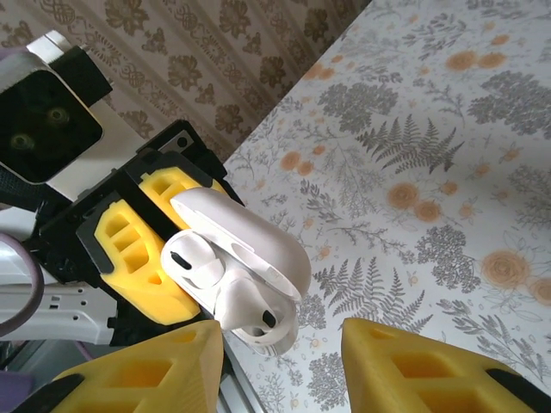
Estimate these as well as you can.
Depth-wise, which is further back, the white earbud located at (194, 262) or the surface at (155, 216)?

The surface at (155, 216).

